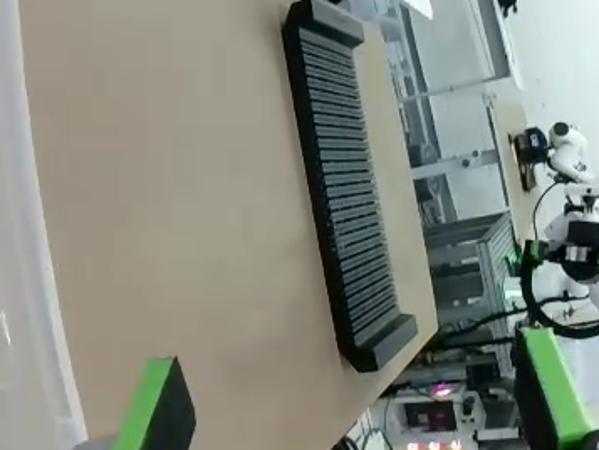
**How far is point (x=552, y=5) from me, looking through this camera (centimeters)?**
345.8 cm.

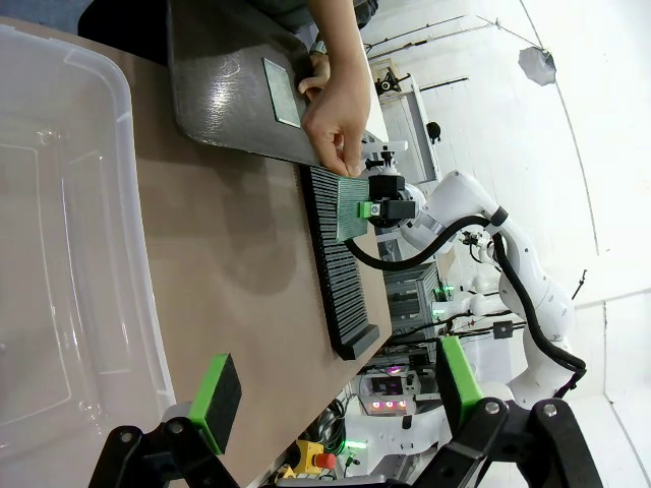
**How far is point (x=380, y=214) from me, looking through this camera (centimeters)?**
56.9 cm.

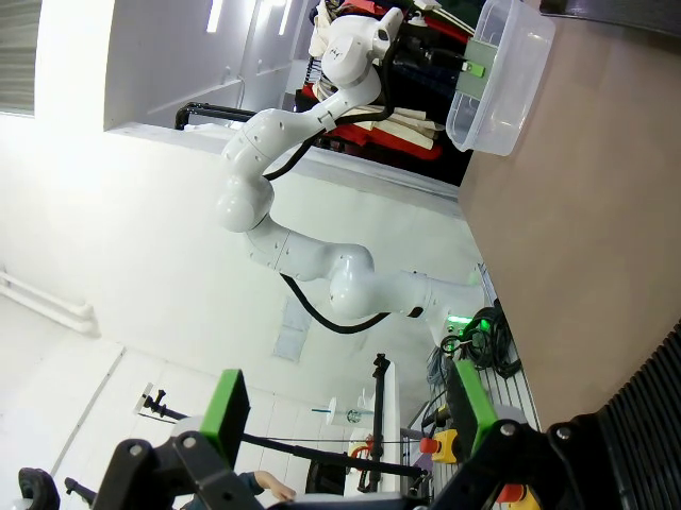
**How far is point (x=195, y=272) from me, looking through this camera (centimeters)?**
234.6 cm.

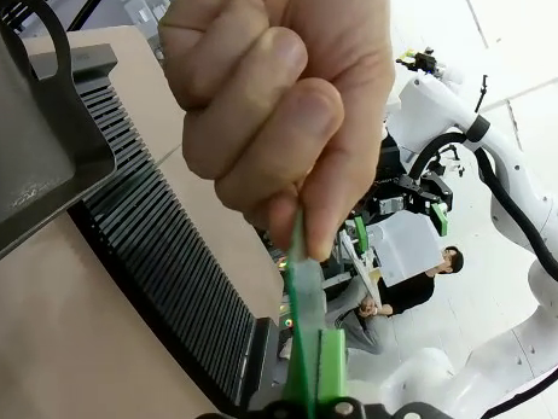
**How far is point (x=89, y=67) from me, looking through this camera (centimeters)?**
46.1 cm.

